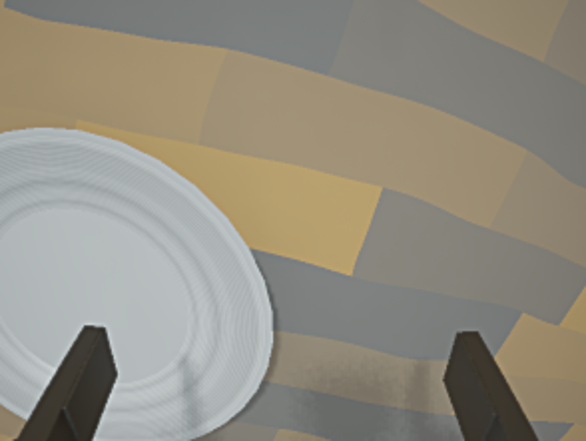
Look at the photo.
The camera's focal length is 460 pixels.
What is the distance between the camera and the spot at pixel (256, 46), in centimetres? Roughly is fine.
16 cm
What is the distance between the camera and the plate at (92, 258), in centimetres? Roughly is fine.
19 cm
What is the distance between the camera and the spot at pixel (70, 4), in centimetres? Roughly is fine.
15 cm
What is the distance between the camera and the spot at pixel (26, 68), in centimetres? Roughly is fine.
16 cm
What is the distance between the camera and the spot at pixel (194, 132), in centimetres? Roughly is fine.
18 cm
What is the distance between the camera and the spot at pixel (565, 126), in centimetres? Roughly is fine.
18 cm
